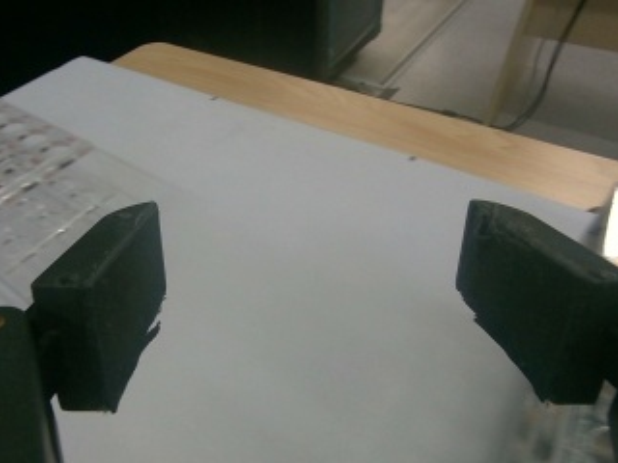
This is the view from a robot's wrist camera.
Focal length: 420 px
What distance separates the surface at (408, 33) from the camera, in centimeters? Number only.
213.0
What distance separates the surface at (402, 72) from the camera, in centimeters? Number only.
185.7
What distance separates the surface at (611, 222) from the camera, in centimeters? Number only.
19.1
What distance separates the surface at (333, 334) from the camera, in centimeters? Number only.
23.4
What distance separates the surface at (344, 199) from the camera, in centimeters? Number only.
30.6
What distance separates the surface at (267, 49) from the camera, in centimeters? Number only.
146.3
